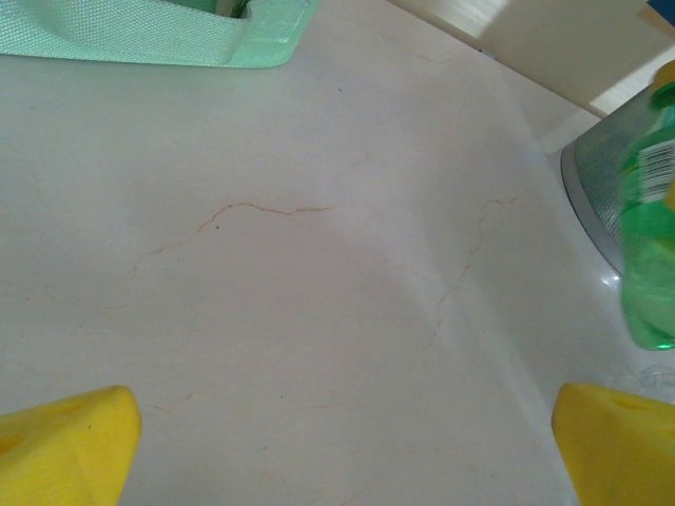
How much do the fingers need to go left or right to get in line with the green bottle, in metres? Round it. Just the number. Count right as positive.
0.19
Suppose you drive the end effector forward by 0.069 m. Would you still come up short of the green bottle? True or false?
True.
